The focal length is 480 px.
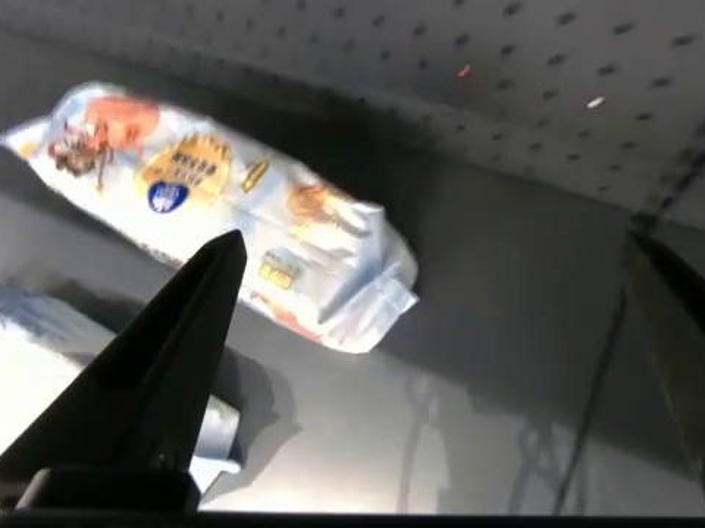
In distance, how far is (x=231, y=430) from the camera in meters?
0.31

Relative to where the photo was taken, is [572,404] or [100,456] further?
[572,404]

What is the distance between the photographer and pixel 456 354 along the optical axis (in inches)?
11.73

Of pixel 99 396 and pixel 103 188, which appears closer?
pixel 99 396

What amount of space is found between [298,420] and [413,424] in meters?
0.07

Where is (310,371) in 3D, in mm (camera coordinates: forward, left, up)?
(316, 27, -70)

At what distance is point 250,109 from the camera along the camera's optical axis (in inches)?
17.07

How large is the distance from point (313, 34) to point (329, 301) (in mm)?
203

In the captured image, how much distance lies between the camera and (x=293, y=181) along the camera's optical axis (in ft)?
0.83

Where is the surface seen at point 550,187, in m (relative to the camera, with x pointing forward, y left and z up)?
(0.321, -0.135, 0.053)

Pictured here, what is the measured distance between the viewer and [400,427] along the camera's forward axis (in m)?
0.29

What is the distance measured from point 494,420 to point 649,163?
174 millimetres

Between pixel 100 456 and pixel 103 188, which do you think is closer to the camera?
pixel 100 456

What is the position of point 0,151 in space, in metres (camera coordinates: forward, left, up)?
(0.500, 0.342, 0.110)

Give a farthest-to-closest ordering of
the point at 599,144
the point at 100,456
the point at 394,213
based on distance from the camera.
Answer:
the point at 394,213
the point at 599,144
the point at 100,456

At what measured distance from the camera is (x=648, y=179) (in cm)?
27.5

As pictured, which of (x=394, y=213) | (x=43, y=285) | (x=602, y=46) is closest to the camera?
(x=602, y=46)

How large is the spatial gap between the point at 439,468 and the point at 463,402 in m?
0.04

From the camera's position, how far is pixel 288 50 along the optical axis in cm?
35.2

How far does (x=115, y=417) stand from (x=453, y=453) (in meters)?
0.24

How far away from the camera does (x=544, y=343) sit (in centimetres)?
28.9

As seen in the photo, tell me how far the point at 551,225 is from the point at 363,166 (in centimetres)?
14.5

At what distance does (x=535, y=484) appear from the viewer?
0.26 meters
